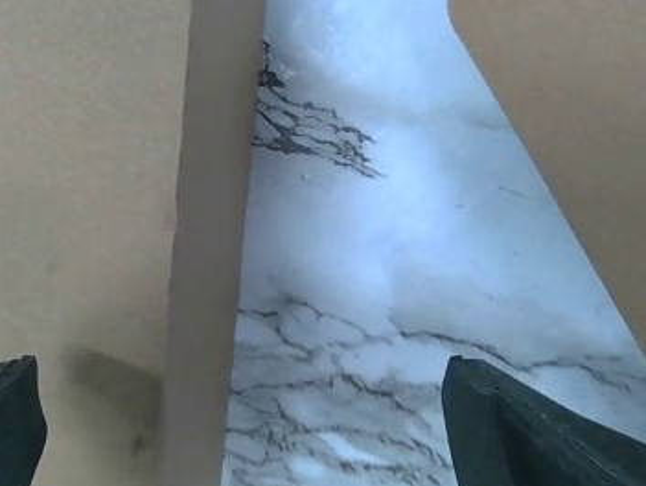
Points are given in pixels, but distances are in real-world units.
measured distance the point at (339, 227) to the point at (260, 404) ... 6 centimetres.
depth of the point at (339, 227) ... 21 centimetres.
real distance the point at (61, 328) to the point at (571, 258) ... 13 centimetres.
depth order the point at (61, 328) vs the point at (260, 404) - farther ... The point at (260, 404).
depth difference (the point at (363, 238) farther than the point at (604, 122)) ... 8 centimetres.
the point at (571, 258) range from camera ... 20 centimetres.
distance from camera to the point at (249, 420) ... 22 centimetres.
